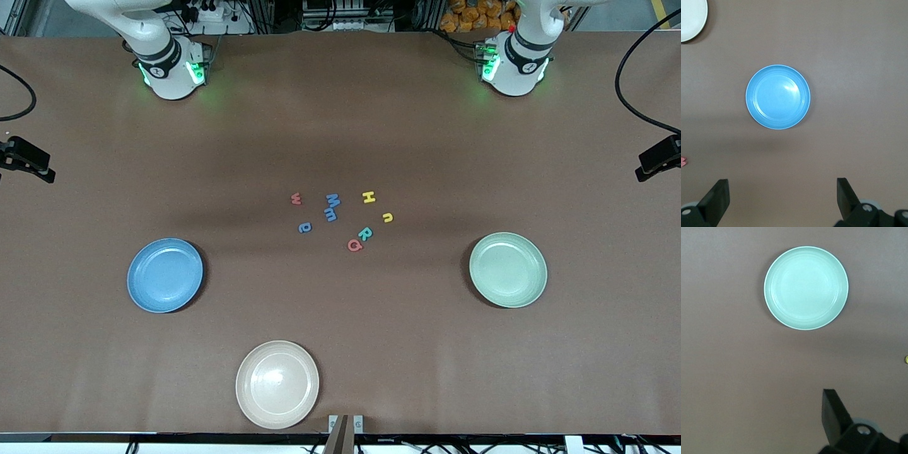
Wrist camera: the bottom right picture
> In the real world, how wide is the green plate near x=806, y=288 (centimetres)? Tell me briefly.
Looks like 20.0 centimeters.
